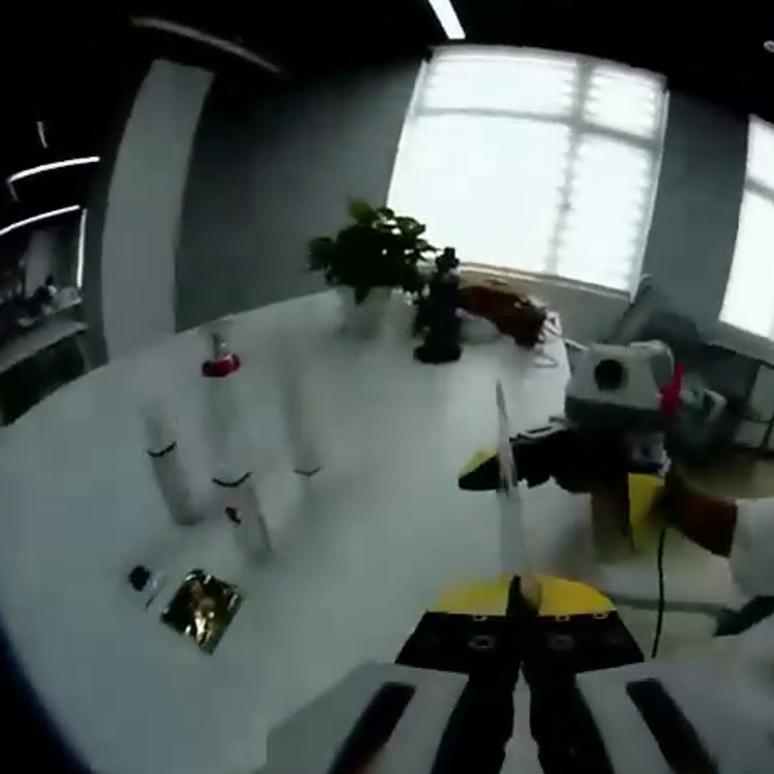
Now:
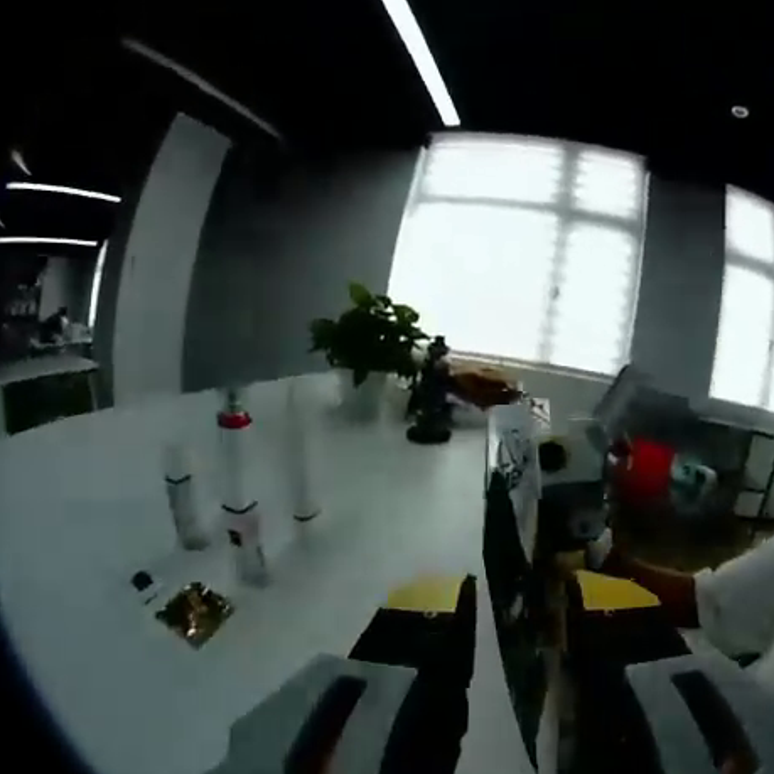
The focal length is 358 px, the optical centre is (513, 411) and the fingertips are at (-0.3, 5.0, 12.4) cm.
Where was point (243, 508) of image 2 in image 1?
[236, 480]
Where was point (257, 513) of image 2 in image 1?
[252, 483]
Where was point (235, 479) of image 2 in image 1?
[221, 449]
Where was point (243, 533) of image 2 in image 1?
[240, 508]
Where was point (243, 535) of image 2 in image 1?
[241, 510]
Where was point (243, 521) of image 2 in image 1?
[238, 495]
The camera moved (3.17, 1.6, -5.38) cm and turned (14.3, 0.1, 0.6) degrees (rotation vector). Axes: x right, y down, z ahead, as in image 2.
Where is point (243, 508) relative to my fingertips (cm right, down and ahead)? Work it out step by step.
In image 1: (236, 480)
Lens distortion: too large to triangulate
Depth by eye: about 23.5 cm
Right of the camera: about -23.3 cm
Down from the camera: about 8.4 cm
Offset = (right, down, depth) - fingertips = (-23.3, 8.4, 23.5) - (-0.3, 5.0, 12.4) = (-23.0, 3.4, 11.1) cm
Would closing now pinch that exact spot? no
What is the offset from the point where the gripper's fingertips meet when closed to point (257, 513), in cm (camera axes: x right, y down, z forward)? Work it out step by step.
In image 1: (252, 483)
Lens distortion: too large to triangulate
Depth by eye: about 25.5 cm
Right of the camera: about -23.4 cm
Down from the camera: about 9.3 cm
Offset = (right, down, depth) - fingertips = (-23.4, 9.3, 25.5) - (-0.3, 5.0, 12.4) = (-23.1, 4.3, 13.1) cm
Would closing now pinch that exact spot? no
